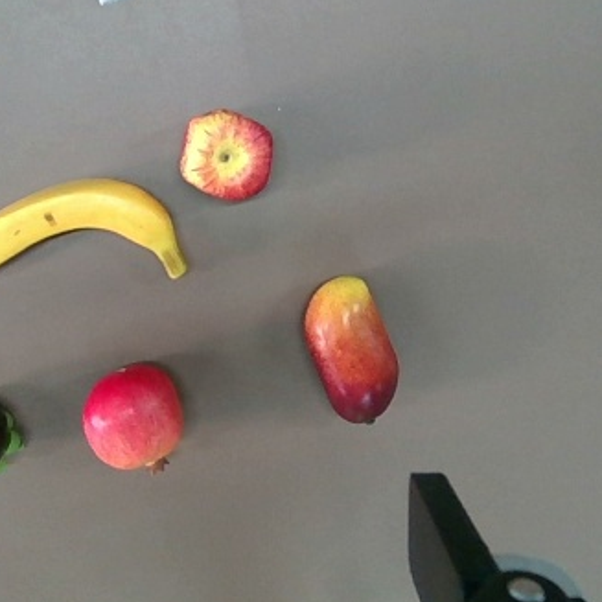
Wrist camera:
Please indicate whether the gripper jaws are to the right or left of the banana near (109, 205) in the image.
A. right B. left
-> A
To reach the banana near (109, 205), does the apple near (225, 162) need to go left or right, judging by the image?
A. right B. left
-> B
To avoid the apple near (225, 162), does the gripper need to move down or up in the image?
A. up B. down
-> B
